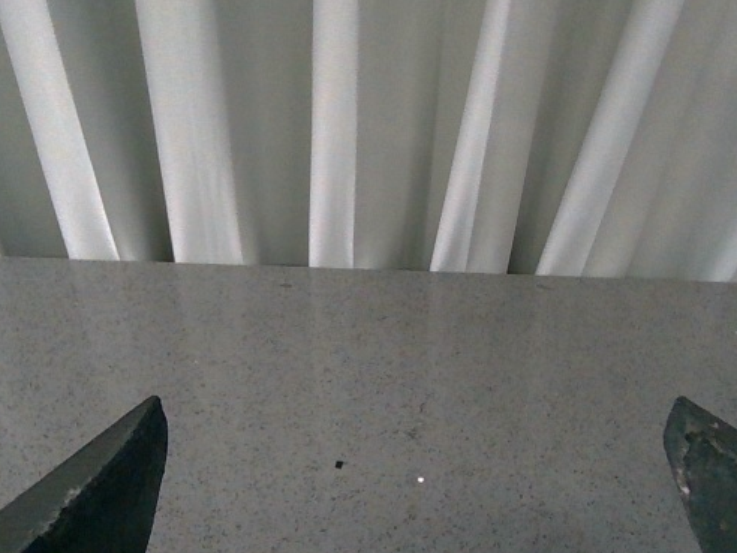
> Find the real distance, not the image one, between pixel (331,337) and pixel (525,33).
A: 6.2 inches B: 12.5 inches
B: 12.5 inches
> Find the real distance, not the image one, between pixel (186,180) and pixel (537,200).
A: 7.7 inches B: 14.7 inches
B: 14.7 inches
> Find the real distance, not the image one, between pixel (528,9) and pixel (653,417).
A: 13.9 inches B: 21.3 inches C: 49.8 inches D: 32.6 inches
A: 13.9 inches
> Compare pixel (537,200) with pixel (331,337): which one is closer to the camera?
A: pixel (331,337) B: pixel (537,200)
A: pixel (331,337)
> Does pixel (186,180) fall at a range of less than 40 inches from the camera?
A: Yes B: No
A: Yes
